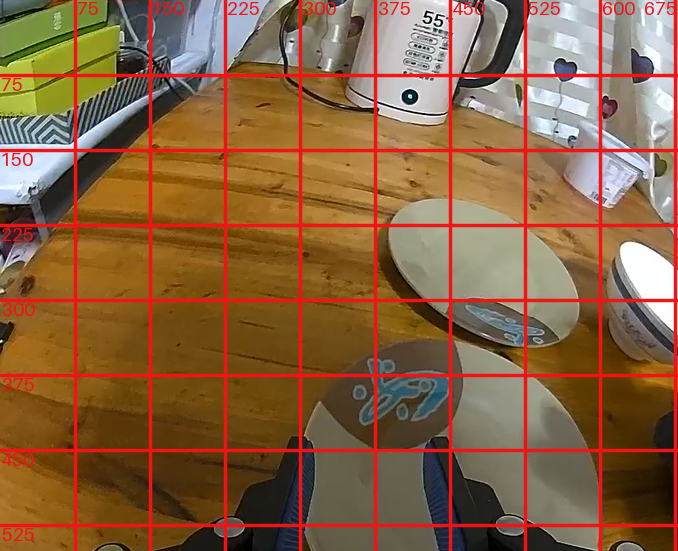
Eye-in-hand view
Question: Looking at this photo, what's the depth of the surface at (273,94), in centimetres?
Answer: 49.3 centimeters

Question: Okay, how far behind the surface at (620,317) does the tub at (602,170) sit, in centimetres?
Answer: 19.4 centimeters

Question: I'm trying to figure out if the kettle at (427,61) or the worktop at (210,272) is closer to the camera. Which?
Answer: the worktop

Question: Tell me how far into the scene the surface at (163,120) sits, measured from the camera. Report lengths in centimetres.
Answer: 39.5 centimeters

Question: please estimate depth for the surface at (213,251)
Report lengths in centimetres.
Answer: 25.6 centimeters

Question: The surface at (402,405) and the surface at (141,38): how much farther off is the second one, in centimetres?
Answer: 30.6 centimeters

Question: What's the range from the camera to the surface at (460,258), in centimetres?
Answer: 28.6 centimeters

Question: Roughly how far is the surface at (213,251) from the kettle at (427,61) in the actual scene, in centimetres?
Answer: 36.4 centimeters

